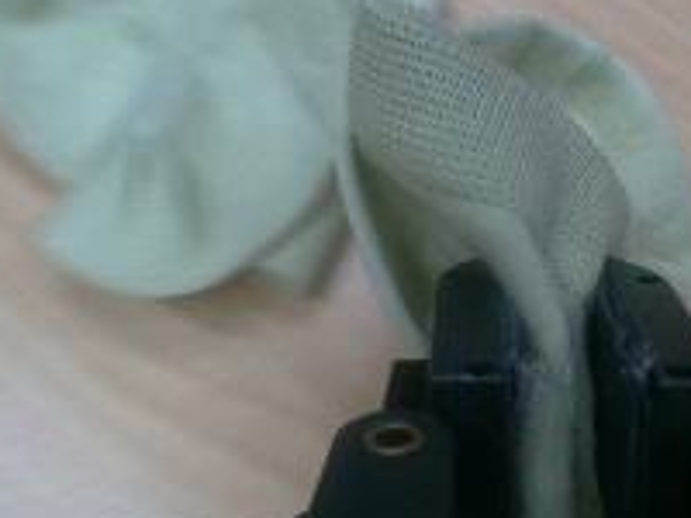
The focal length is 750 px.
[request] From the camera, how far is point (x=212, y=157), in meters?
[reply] roughly 0.160 m
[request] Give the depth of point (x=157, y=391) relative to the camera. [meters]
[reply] roughly 0.149 m
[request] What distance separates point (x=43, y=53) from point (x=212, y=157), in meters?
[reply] roughly 0.049 m
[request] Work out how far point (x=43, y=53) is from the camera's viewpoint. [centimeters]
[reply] roughly 17.9 cm
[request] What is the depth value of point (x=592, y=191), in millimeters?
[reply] roughly 93 mm
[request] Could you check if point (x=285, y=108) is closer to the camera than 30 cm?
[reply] yes
